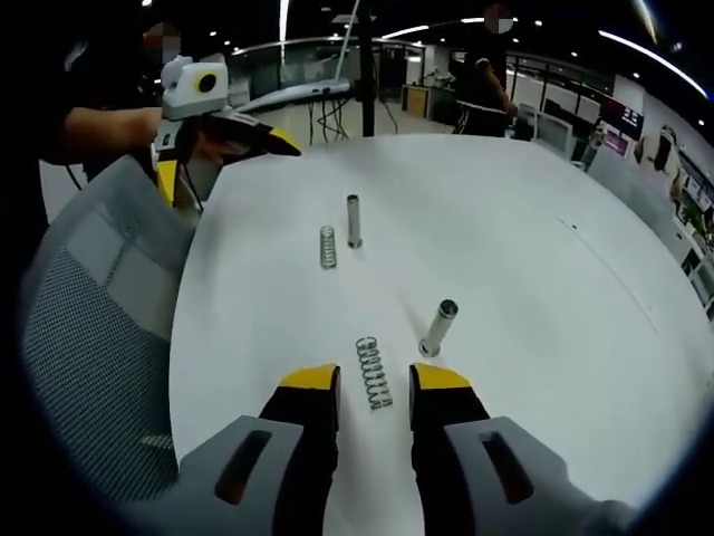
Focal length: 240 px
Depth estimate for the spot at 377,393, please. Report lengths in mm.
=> Depth: 143 mm.
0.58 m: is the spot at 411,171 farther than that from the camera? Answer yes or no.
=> no
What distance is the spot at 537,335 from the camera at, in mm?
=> 166 mm, roughly.
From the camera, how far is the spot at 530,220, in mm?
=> The camera is 298 mm from the spot at 530,220.
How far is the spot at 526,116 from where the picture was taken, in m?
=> Its depth is about 3.274 m.
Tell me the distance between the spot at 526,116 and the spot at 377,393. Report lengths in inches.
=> About 213.9 in.
